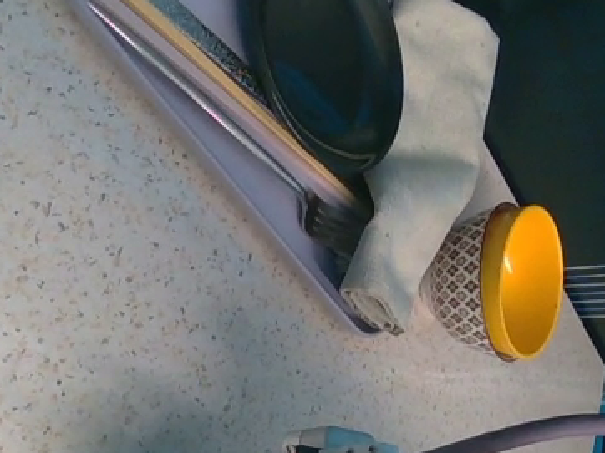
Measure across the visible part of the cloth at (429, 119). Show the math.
Real span ≈ 23.5 cm
Endpoints: (391, 331), (451, 2)
Span in the image = √((451 - 391)² + (331 - 2)²) = 334 px
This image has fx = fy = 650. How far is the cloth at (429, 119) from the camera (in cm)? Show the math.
Depth = focal length · real span / span in the image = 650 · 23.5 / 334 = 45.7 cm
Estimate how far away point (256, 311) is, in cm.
36.9
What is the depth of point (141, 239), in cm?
31.1
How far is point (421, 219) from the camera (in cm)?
42.1
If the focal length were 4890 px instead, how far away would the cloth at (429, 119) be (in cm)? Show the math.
Depth = focal length · real span / span in the image = 4890 · 23.5 / 334 = 344.1 cm
